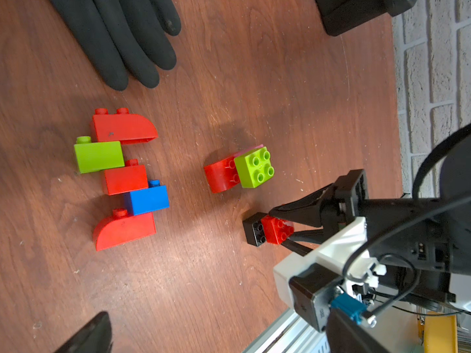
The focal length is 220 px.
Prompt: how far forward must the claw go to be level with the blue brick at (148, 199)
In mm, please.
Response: Ignoring sideways offset, the blue brick at (148, 199) is ahead of the fingertips along the tool axis by 103 mm.

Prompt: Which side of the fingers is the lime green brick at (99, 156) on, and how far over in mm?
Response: Seen from the wrist camera, the lime green brick at (99, 156) is offset from the fingertips by 93 mm left.

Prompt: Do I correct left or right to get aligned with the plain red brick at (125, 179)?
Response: To bring the tool in line with the plain red brick at (125, 179), nudge it left.

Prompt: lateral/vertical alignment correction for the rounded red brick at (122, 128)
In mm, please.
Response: The alignment correction needed for the rounded red brick at (122, 128) in the tool frame is 79 mm left and 51 mm up.

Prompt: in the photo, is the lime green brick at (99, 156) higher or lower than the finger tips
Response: The lime green brick at (99, 156) is higher in the photo.

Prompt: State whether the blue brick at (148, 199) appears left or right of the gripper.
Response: With the gripper as reference, the blue brick at (148, 199) sits to the left.

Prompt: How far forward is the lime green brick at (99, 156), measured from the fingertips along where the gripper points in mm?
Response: The forward distance from the fingertips along the gripper's pointing direction to the lime green brick at (99, 156) is 98 mm.

